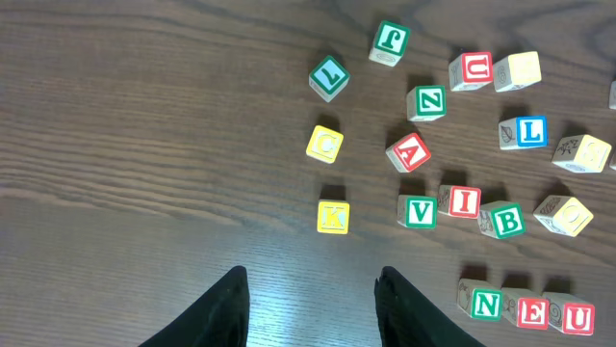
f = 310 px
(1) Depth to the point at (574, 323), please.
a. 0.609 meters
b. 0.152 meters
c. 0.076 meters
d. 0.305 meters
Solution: d
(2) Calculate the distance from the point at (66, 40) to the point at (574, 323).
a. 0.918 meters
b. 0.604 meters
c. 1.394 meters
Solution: b
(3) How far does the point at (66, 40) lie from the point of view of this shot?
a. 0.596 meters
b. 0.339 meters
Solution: b
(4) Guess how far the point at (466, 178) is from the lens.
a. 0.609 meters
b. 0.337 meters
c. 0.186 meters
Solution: b
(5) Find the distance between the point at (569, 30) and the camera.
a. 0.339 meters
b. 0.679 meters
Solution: a
